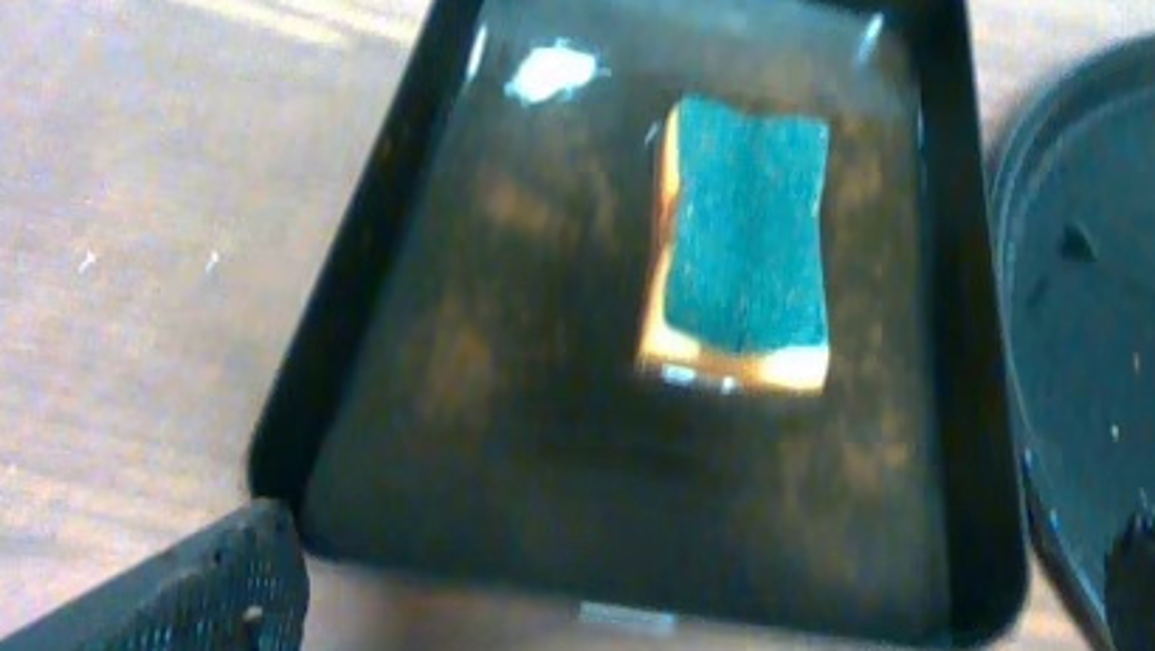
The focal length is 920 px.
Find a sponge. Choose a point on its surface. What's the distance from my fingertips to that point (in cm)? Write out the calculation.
Where the fingertips would meet: at (700, 553), depth ≈ 9.5 cm
Sponge: at (736, 302), depth ≈ 26.0 cm
Forward = object depth − fingertip depth = 26.0 − 9.5 = 16.5 cm
Right of the fingertips ≈ 0.9 cm
Down from the fingertips ≈ -1.3 cm
Total distance = √(forward² + right² + down²) = √(16.5² + 0.9² + (-1.3)²) = 16.6 cm
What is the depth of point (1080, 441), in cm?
29.2
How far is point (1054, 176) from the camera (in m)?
0.36
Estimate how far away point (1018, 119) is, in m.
0.35
